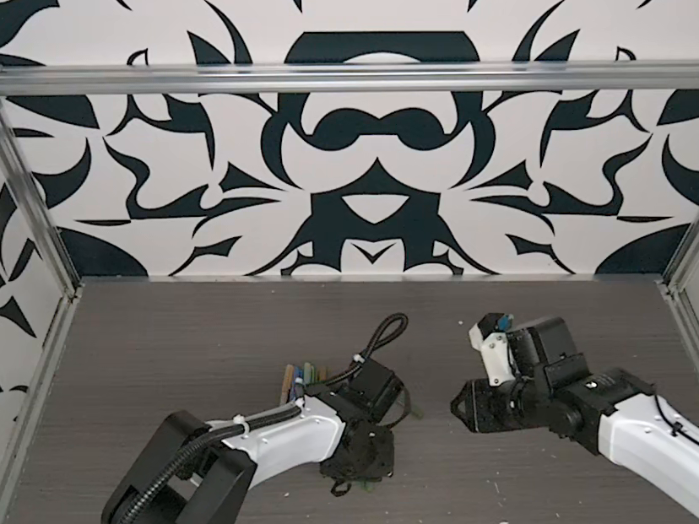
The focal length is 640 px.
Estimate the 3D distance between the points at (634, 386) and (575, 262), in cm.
70.8
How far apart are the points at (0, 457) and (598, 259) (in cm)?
114.7
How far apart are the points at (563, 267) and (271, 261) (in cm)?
58.8
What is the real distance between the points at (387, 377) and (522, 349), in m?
0.172
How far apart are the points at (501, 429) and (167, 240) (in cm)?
76.1
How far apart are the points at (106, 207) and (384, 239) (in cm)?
51.3
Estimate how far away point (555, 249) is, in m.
1.257
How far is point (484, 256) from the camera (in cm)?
126.9
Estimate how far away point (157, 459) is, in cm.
54.4
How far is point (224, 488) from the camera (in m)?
0.517
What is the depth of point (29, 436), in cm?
106.9
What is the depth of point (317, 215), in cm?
118.9
